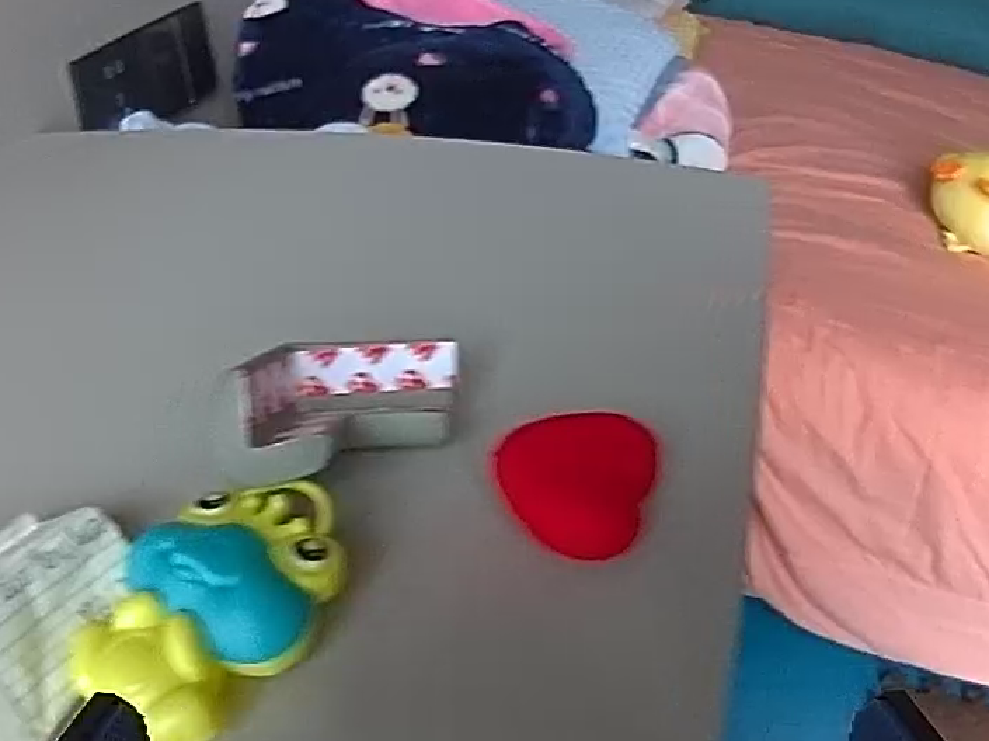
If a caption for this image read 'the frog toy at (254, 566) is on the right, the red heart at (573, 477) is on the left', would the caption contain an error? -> yes
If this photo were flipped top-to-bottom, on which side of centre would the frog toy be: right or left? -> left
